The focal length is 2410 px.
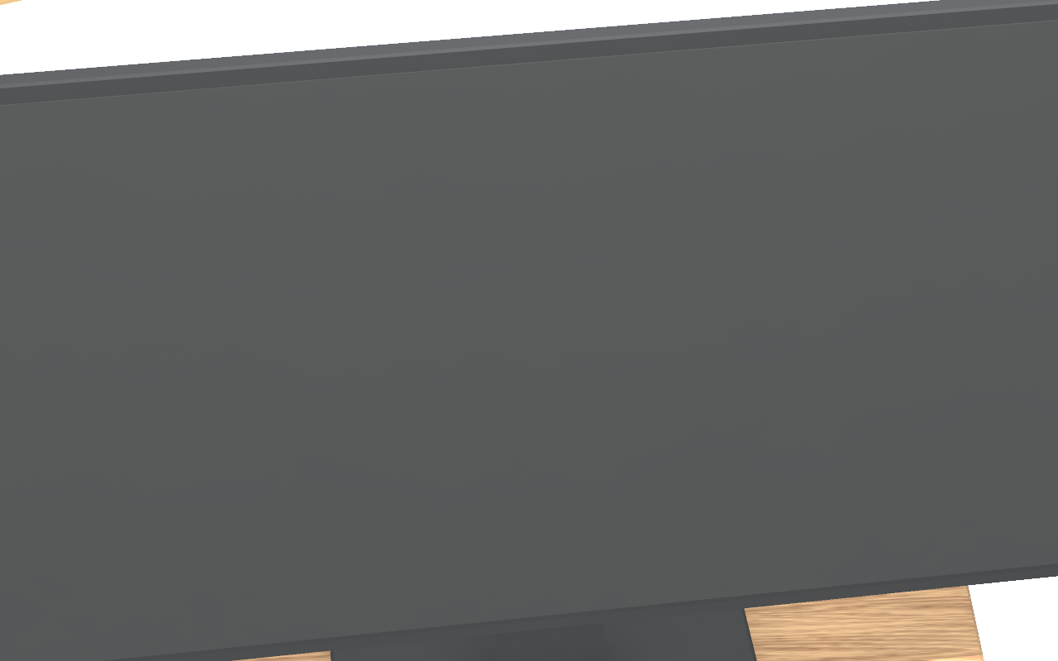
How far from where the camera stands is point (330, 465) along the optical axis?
1.08 m

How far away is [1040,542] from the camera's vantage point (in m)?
1.19

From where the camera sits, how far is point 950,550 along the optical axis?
118.5 centimetres

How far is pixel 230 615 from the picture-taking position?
114.9cm

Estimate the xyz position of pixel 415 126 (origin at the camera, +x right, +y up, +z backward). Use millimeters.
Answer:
(-45, 80, -950)

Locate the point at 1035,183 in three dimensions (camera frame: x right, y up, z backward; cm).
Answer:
(21.4, 6.2, -101.6)

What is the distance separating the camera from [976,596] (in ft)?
7.62

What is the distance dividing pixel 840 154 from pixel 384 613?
335 millimetres

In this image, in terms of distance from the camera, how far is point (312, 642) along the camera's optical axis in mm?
1172

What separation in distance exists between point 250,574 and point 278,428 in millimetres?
100

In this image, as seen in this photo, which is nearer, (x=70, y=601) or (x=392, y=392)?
(x=392, y=392)

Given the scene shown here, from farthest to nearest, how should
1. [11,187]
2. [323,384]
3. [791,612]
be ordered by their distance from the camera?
[791,612]
[323,384]
[11,187]

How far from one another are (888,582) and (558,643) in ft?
0.55

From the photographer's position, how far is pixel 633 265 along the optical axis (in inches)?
40.14

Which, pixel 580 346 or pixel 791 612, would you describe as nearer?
pixel 580 346

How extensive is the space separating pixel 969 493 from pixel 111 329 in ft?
1.38

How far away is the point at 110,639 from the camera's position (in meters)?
1.15

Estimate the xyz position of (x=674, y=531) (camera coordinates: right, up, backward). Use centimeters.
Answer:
(6.9, -9.6, -114.7)

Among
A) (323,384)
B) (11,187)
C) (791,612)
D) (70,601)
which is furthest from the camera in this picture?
(791,612)

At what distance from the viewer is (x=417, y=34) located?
9.648 ft

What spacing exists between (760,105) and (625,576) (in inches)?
11.57

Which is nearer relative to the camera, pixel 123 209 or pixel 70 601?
pixel 123 209

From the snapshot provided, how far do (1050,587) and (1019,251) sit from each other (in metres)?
1.35
